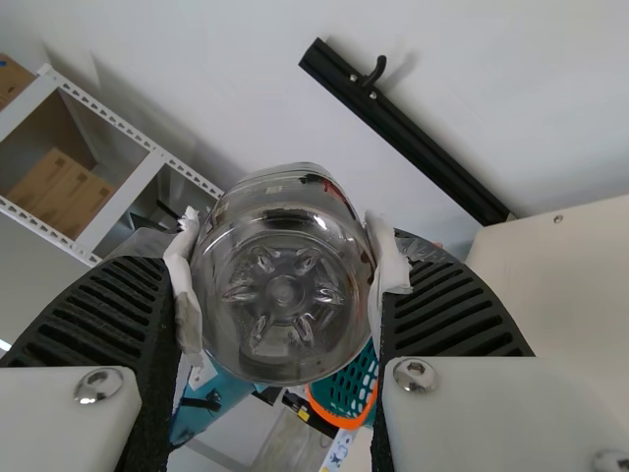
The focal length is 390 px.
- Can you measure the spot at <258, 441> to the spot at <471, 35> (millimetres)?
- about 2778 mm
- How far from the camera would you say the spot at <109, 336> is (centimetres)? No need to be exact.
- about 8 cm
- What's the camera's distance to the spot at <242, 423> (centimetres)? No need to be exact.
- about 261 cm
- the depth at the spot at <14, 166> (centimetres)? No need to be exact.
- about 109 cm
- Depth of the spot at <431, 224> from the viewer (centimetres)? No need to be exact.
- about 90 cm
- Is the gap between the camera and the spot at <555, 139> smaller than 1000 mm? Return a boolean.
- true
